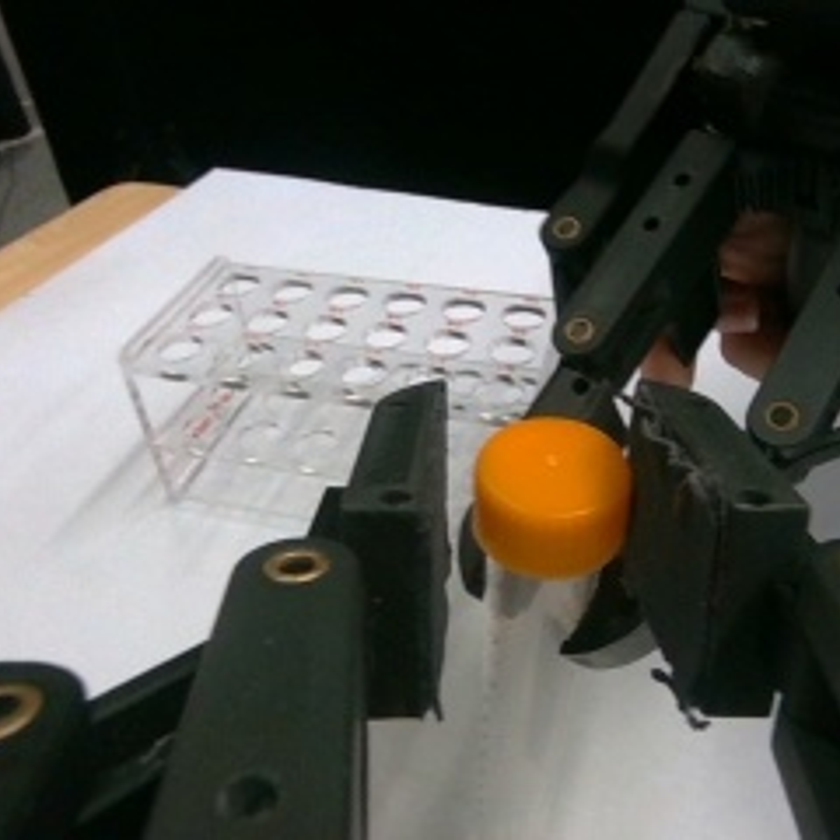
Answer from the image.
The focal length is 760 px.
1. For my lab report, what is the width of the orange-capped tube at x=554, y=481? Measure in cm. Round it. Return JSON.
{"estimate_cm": 2}
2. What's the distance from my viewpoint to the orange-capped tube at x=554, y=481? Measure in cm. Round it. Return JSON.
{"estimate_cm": 10}
